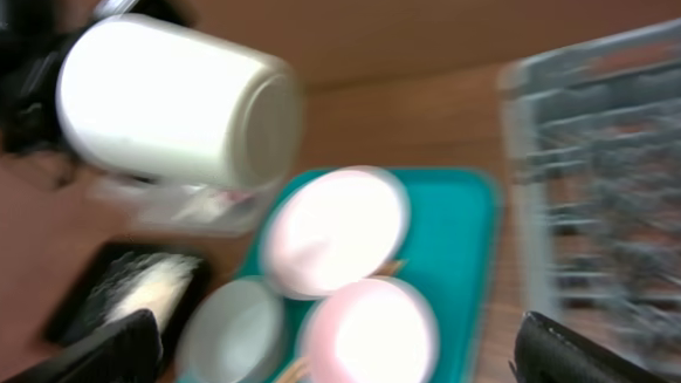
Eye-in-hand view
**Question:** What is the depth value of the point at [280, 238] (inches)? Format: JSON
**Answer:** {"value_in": 19.7}

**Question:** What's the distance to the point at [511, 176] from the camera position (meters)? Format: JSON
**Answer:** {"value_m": 0.427}

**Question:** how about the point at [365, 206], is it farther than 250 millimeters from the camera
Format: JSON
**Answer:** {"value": true}

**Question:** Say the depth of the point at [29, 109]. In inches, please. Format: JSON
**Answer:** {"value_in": 8.2}

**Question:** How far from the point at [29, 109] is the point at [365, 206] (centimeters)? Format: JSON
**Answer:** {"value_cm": 34.9}

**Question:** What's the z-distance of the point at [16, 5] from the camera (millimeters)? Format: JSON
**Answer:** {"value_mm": 244}

